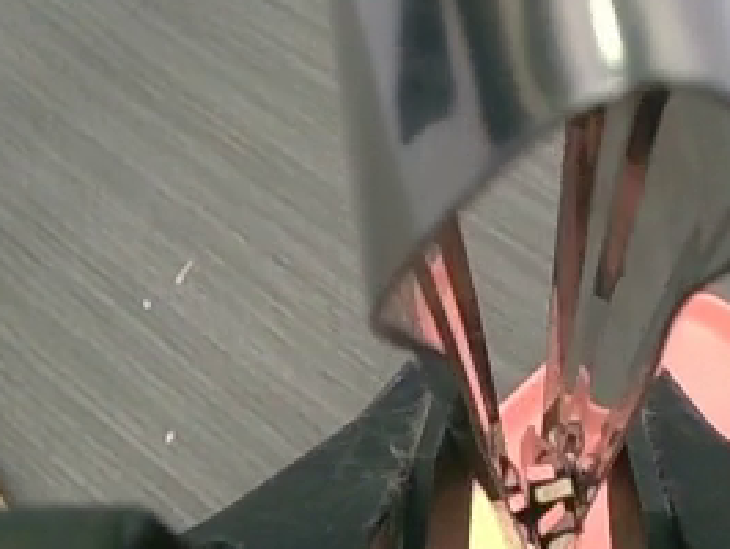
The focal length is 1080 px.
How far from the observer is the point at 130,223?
42.6 centimetres

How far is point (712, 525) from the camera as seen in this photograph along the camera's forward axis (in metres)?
0.081

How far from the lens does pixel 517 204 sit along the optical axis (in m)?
0.414

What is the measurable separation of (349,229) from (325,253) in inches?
0.52

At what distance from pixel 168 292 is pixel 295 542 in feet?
1.085

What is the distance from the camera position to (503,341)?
378 millimetres

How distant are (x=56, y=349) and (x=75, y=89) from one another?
0.129m

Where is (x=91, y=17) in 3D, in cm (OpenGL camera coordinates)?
(-11.8, 11.4, -49.9)

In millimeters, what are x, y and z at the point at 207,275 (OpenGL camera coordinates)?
(-55, 0, -408)

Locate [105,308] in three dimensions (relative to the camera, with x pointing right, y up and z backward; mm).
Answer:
(-90, -12, -404)

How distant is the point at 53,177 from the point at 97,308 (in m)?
0.068

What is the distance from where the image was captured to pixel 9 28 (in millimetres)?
498

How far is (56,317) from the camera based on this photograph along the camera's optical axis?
404 millimetres

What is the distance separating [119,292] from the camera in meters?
0.407

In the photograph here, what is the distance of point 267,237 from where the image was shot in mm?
415

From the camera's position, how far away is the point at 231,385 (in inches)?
14.95
